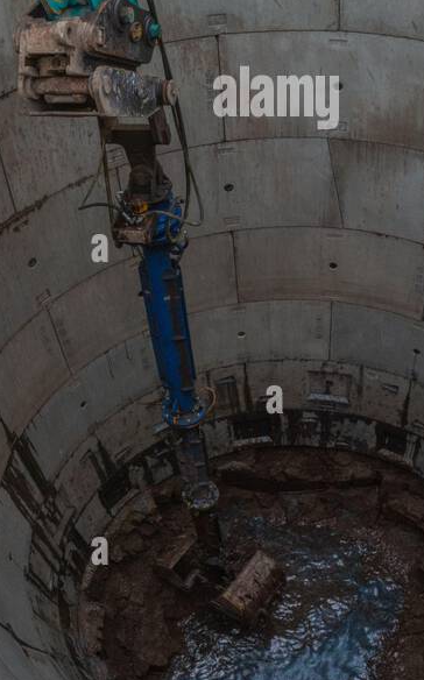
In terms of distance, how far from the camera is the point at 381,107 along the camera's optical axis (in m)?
11.4

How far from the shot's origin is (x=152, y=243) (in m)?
8.61

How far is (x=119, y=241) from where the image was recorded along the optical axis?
8.54 m

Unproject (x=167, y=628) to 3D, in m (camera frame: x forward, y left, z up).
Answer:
(11.53, 0.45, -2.98)

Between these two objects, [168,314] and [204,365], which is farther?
[204,365]

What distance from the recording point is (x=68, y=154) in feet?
35.8

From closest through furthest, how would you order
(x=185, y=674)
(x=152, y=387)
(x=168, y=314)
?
(x=168, y=314) → (x=185, y=674) → (x=152, y=387)

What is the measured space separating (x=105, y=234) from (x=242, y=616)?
4.26 meters

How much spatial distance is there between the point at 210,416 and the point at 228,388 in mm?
435

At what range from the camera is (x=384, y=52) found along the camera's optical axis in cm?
1104

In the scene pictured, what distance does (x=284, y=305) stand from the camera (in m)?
13.1

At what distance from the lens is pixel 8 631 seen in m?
9.58

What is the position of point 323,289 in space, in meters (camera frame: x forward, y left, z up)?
(12.94, -1.41, 0.64)

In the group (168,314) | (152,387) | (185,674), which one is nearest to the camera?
(168,314)

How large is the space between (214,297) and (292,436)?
89.3 inches

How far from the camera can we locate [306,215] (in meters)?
12.4

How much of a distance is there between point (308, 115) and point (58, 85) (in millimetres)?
5481

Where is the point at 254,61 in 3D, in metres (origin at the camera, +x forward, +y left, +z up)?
(11.31, -0.47, 3.16)

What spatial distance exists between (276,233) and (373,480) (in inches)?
132

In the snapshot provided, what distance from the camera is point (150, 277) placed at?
8.95 m

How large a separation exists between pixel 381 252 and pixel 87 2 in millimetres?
6330

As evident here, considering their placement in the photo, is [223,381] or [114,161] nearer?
[114,161]
